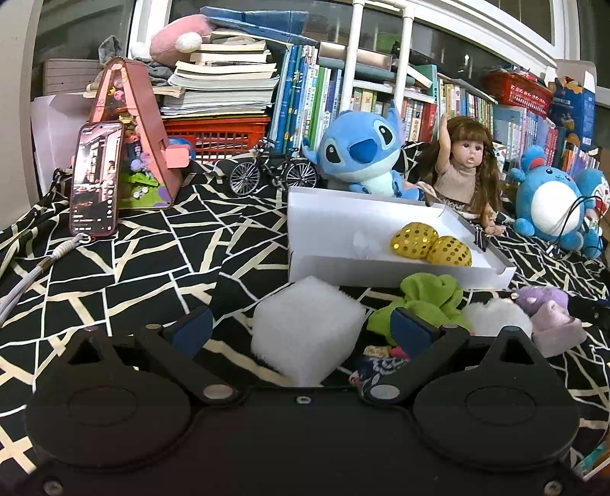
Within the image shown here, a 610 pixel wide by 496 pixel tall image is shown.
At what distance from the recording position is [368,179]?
49.0cm

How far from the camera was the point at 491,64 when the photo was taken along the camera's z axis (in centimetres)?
67.1

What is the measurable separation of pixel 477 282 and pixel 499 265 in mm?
74

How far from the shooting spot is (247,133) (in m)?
0.508

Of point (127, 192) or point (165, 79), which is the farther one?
point (165, 79)

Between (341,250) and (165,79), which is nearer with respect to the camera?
(341,250)

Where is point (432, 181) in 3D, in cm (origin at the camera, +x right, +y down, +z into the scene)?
(28.6, -13.3, 57.4)

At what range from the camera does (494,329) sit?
20.3 centimetres

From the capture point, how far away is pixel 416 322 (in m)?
0.105

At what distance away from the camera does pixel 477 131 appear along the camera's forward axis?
0.462m

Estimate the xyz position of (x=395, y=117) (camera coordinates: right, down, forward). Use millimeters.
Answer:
(182, -243, 503)

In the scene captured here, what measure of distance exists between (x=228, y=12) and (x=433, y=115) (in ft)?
1.712

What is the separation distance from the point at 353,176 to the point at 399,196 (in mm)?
100

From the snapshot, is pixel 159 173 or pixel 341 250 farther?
pixel 159 173

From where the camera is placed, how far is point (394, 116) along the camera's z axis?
0.503 meters

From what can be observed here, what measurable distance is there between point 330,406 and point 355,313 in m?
0.142

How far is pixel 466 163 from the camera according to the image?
1.631 ft

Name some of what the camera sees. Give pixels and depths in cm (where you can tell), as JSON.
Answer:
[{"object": "purple plush toy", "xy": [549, 311]}, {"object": "cube-shaped block", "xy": [307, 329], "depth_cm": 17.0}, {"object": "green cloth", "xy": [429, 299]}, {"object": "white fluffy ball", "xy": [495, 316], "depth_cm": 21.7}, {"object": "shallow white box", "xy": [381, 269], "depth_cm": 28.5}, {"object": "gold sequined heart", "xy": [430, 242], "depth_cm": 34.7}]
